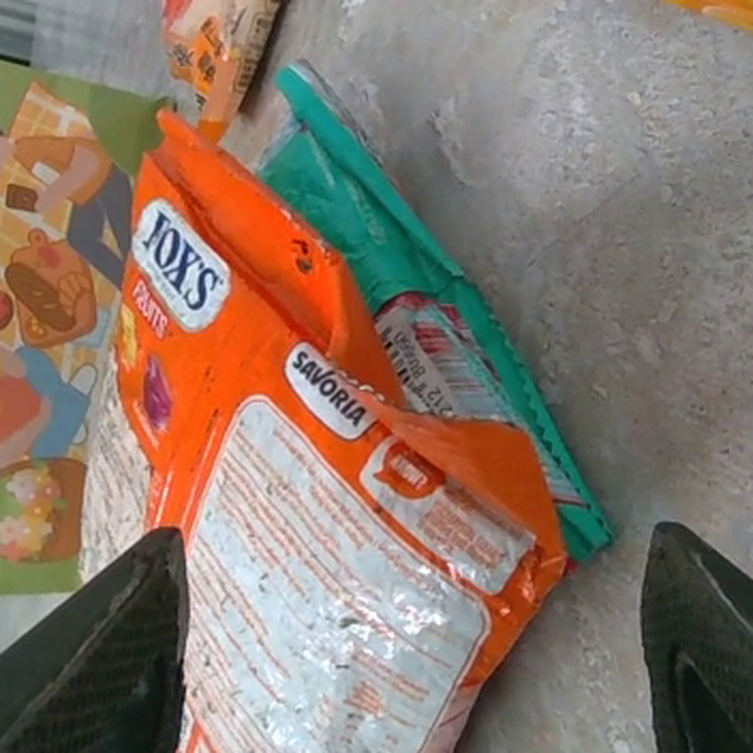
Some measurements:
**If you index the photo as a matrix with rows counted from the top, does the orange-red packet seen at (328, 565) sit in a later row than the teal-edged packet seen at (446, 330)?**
yes

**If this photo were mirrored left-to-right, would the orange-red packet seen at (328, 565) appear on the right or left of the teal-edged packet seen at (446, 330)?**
right

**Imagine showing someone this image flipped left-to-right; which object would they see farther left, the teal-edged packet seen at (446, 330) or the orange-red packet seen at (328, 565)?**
the teal-edged packet

